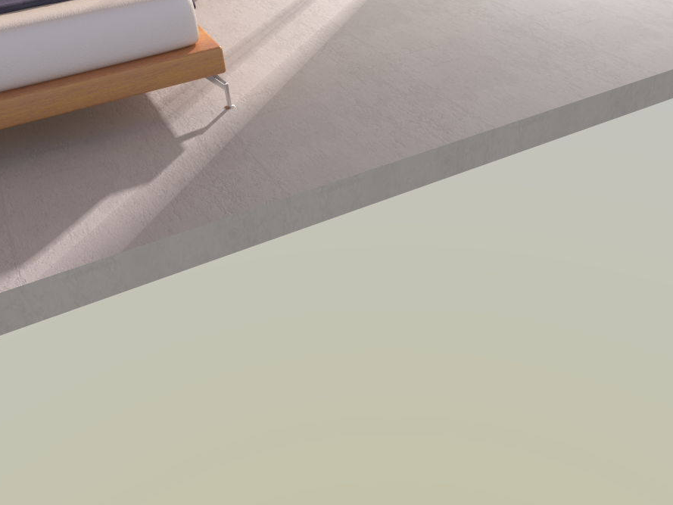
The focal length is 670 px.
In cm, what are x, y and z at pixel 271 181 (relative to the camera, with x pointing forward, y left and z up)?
(274, 26, 29)

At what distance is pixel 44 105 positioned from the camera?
287cm

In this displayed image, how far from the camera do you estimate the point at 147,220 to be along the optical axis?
2.58 m

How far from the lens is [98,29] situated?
112 inches

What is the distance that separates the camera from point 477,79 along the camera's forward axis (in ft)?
11.0

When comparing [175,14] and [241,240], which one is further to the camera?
[175,14]

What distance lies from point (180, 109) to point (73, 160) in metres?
0.59

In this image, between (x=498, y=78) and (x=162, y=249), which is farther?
(x=498, y=78)

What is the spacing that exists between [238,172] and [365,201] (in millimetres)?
547

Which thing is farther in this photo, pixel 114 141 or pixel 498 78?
pixel 498 78

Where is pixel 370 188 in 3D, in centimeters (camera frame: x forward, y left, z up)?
(282, -14, 27)

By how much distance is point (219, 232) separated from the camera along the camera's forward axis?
2.58 m

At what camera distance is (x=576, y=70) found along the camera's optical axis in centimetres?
336

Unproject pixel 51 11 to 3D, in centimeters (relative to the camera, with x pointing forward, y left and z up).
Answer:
(280, 118, 100)

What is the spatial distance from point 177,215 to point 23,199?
680mm

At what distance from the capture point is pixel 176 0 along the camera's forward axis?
2935 millimetres

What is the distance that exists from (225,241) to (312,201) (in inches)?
15.1

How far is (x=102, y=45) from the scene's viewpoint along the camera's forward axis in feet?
9.44

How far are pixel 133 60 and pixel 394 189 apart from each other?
1298 millimetres

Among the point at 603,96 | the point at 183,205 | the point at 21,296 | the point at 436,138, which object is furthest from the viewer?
the point at 603,96

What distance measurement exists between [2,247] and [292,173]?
44.4 inches

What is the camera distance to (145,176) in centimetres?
283

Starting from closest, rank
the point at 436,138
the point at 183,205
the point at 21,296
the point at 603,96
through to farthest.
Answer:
the point at 21,296 → the point at 183,205 → the point at 436,138 → the point at 603,96
